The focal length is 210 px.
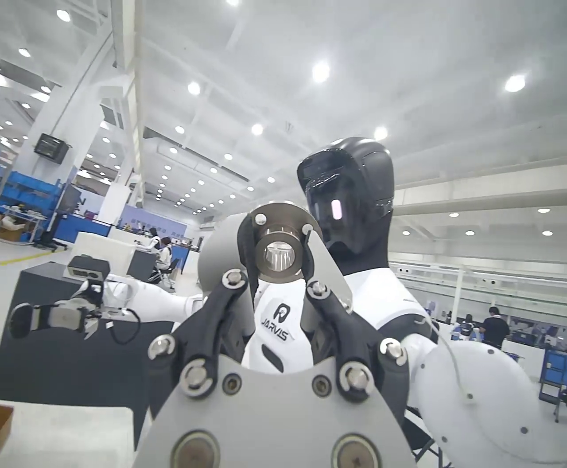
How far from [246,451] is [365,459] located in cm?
2.8

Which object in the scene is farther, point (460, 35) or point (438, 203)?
point (438, 203)

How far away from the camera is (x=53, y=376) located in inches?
36.19

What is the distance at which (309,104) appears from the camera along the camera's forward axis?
471.1 centimetres

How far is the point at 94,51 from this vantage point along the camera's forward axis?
4292mm

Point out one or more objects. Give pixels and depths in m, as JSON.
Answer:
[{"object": "flange", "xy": [276, 250], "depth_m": 0.138}]

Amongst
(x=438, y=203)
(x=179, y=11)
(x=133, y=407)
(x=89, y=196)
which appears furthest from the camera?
(x=89, y=196)

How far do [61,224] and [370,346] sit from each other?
24.759 ft

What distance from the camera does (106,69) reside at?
4554mm

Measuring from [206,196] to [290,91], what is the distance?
522.7 centimetres

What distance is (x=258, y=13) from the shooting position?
3422 millimetres

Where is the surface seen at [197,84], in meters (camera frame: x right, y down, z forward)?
(-1.869, -3.622, 4.894)

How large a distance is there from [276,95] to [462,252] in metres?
7.65

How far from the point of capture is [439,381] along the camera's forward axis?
224 mm

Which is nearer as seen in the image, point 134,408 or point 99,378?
point 99,378

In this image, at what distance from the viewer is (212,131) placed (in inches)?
241.96

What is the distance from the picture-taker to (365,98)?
427.8 cm

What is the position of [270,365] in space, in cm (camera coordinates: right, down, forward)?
(-1.0, 21.9, 35.6)
